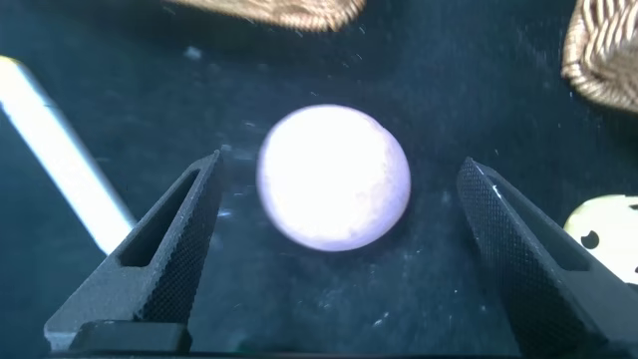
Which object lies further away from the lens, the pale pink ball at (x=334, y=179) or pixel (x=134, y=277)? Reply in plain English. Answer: Ranking the pale pink ball at (x=334, y=179) and pixel (x=134, y=277) by depth, the farther comes out as the pale pink ball at (x=334, y=179).
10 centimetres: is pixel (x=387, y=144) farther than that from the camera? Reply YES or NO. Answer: YES
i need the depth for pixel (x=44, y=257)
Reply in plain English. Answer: Along the camera's viewing axis, pixel (x=44, y=257) is 18.5 centimetres out.
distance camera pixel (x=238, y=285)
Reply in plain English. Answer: From the viewpoint of this photo, pixel (x=238, y=285) is 17.6 centimetres away.
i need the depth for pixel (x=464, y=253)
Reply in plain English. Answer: The range from the camera to pixel (x=464, y=253) is 16.7 centimetres.
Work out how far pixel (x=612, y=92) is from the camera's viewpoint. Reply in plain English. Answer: Pixel (x=612, y=92) is at a depth of 15.5 centimetres.
